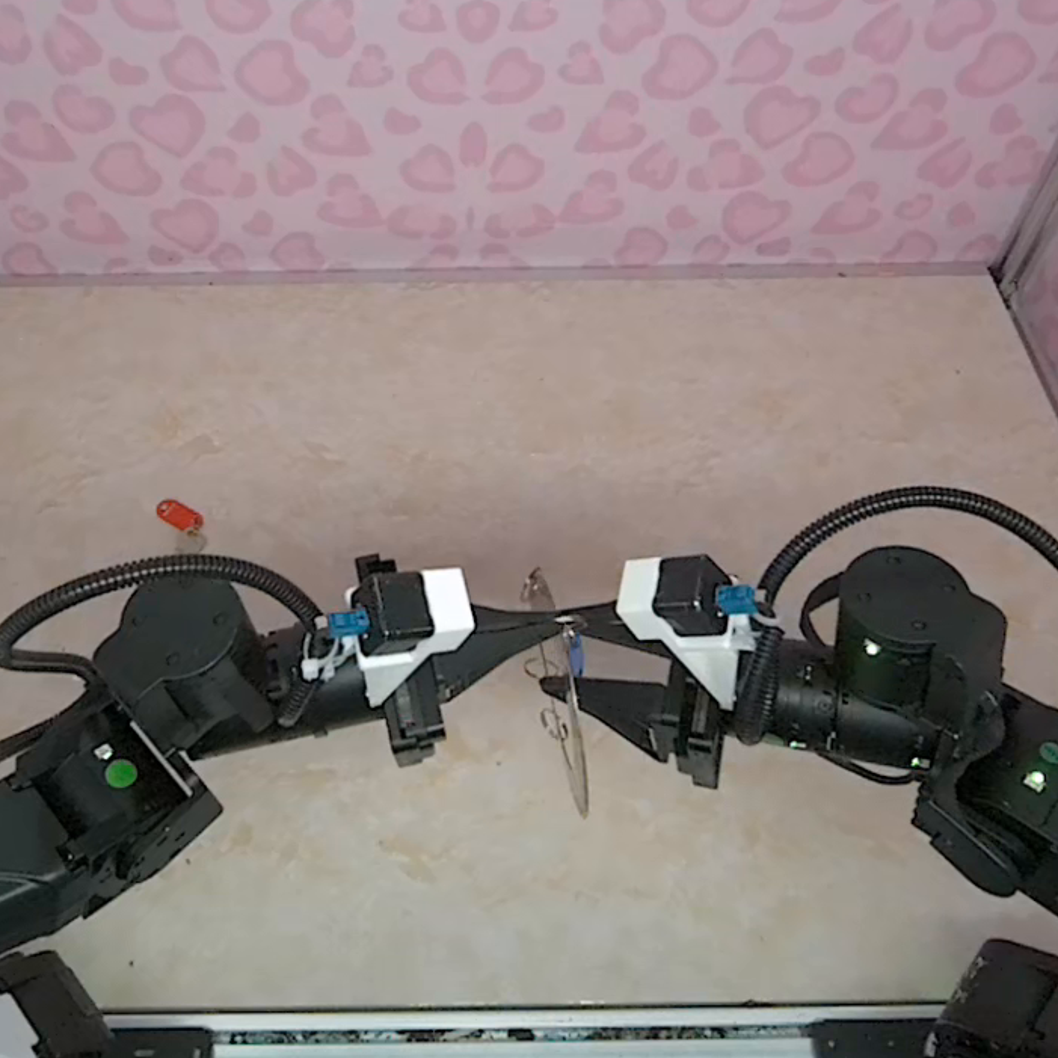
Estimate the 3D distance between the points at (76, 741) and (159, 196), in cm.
72.6
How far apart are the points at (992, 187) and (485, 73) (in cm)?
55.4
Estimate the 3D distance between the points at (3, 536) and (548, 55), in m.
0.675
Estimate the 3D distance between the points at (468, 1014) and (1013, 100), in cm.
94.8
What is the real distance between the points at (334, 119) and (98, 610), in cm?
74.7
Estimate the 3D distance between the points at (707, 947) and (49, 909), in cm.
50.4
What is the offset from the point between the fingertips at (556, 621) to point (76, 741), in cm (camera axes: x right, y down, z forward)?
-24.4, 5.0, -4.3
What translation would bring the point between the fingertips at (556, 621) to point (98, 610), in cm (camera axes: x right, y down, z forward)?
-20.3, -3.7, -14.9
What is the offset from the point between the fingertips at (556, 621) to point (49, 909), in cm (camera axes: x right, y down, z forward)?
-24.3, 11.3, -8.7
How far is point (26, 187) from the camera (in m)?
1.171
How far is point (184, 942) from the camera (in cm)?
81.2
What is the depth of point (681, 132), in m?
1.122
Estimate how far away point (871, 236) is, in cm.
122.8
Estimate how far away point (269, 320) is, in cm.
120.3
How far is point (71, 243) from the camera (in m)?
1.227
